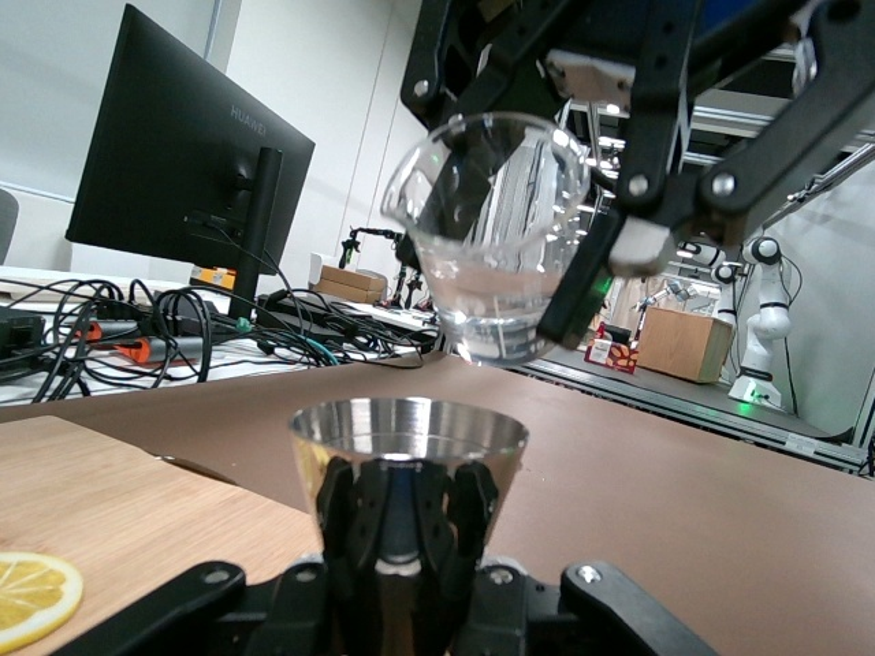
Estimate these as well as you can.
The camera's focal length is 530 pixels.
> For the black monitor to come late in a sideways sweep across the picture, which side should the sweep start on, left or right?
Right
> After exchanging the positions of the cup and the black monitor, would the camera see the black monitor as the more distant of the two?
No
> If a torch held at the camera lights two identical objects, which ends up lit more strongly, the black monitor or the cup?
The cup
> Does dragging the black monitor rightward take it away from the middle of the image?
No
